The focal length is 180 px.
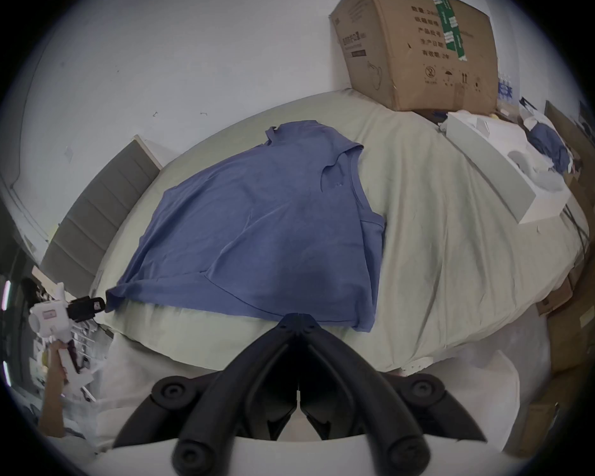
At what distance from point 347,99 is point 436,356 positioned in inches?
34.24

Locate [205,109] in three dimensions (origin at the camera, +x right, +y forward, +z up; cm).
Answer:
(-59.3, 87.9, 83.3)

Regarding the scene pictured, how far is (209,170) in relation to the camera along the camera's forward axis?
51.4 centimetres

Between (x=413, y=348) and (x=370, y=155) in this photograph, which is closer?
(x=413, y=348)

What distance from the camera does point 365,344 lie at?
144 mm

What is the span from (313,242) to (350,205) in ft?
0.243

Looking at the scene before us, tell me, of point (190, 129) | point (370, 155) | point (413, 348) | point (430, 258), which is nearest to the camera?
point (413, 348)

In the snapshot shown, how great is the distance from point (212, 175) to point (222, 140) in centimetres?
43.5

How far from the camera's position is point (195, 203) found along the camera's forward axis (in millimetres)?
400

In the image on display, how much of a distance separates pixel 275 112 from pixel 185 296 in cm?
88.8

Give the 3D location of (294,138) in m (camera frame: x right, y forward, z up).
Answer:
(-0.008, 0.449, 0.274)

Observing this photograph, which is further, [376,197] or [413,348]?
[376,197]

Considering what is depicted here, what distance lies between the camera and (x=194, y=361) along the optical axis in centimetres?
17.3

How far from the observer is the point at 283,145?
43.5cm

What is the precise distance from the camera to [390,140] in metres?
0.322

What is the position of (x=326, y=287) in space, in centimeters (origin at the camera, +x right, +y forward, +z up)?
(2.8, 17.4, -4.9)

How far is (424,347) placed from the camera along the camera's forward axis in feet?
0.394

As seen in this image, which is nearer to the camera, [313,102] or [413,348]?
[413,348]

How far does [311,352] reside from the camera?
2.83 inches

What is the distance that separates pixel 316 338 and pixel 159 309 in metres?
0.315

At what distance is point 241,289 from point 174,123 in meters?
1.368

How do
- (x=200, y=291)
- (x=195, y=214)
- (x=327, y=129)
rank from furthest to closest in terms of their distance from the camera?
1. (x=327, y=129)
2. (x=195, y=214)
3. (x=200, y=291)

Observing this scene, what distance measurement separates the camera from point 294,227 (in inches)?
9.09
